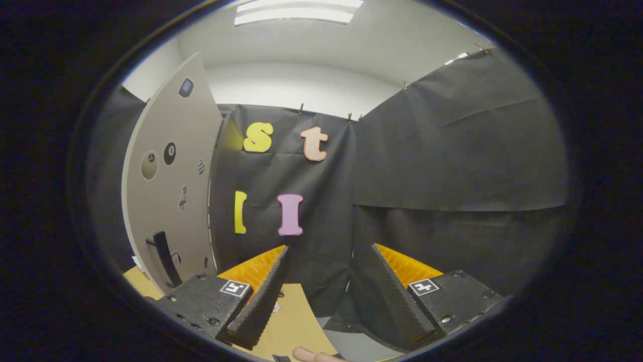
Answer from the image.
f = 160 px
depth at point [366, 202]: 1028 millimetres
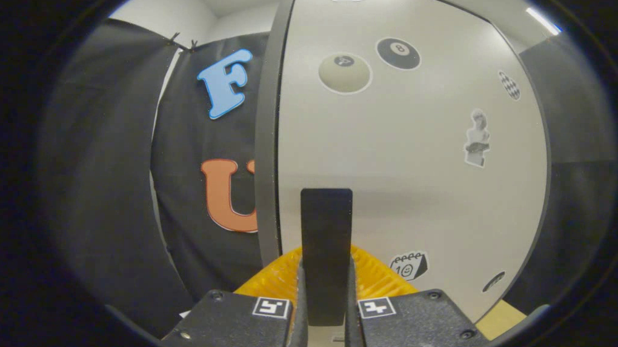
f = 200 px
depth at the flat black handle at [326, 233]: 114 millimetres
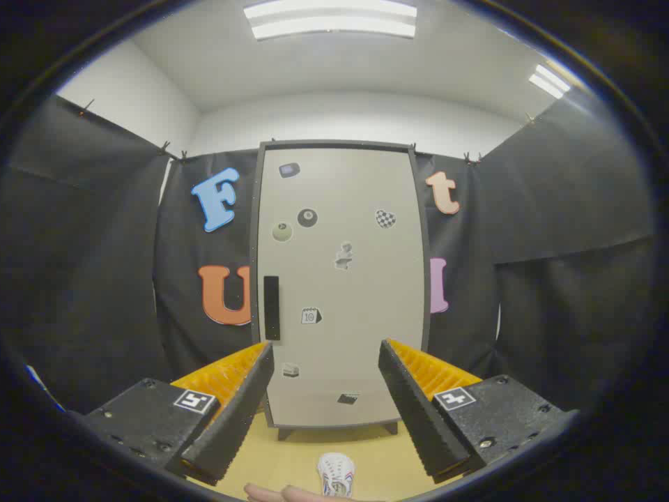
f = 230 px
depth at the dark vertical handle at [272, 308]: 435 millimetres
